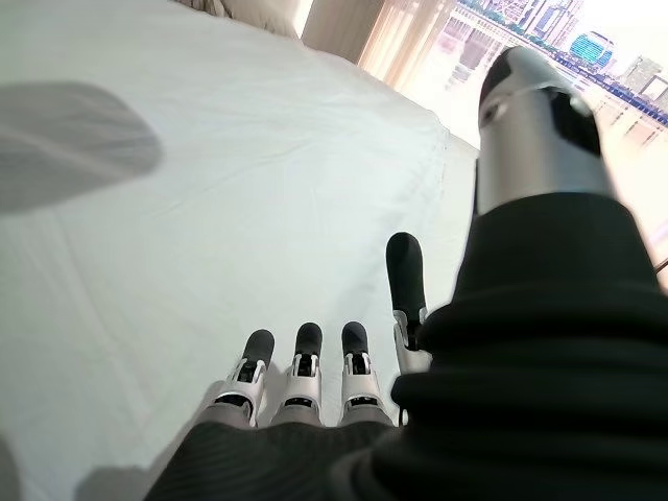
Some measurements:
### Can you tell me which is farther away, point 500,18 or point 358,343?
Point 500,18, by depth.

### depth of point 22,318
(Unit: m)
The camera is 0.15m from point 22,318.

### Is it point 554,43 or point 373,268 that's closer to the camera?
Point 373,268.

